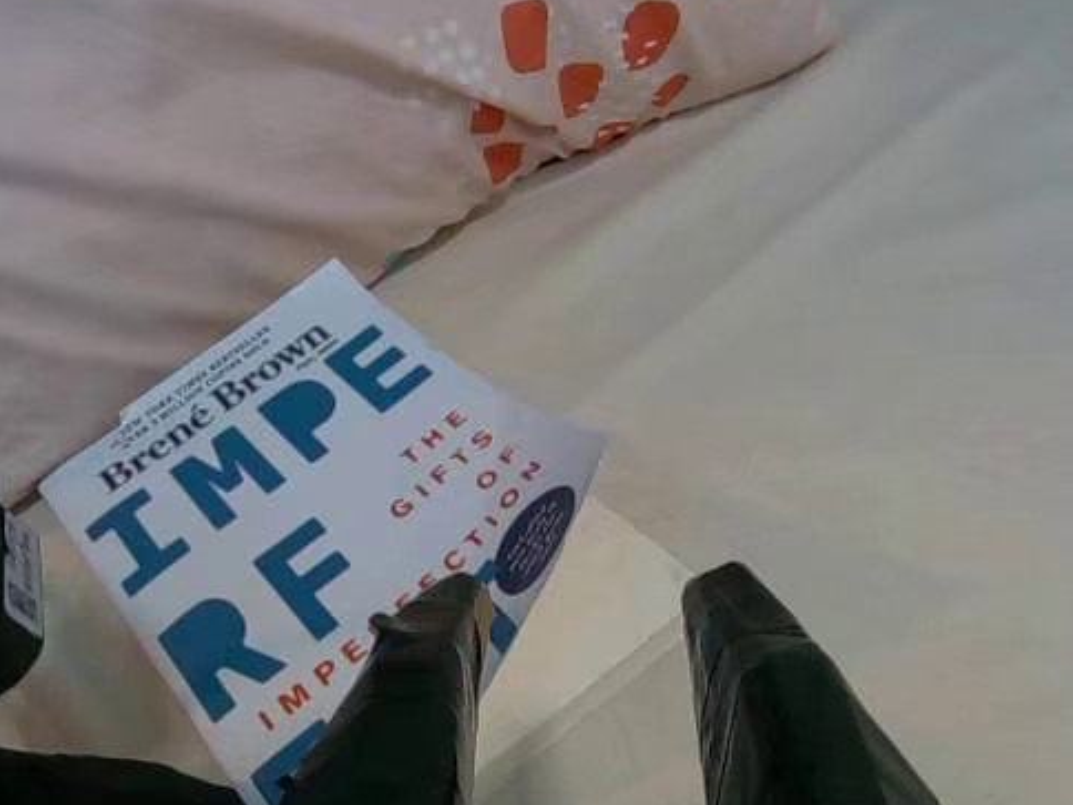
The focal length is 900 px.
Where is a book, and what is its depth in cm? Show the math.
Pixel: (313, 511)
Endpoints: (151, 655), (507, 398)
Size in the image = √((507 − 151)² + (655 − 398)²) = 439 px
Actual size ≈ 13.8 cm
Distance = focal length × actual size / size in the image = 900 × 13.8 / 439 = 28.3 cm
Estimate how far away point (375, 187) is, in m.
0.375
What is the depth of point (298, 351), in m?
0.329
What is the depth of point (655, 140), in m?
0.489
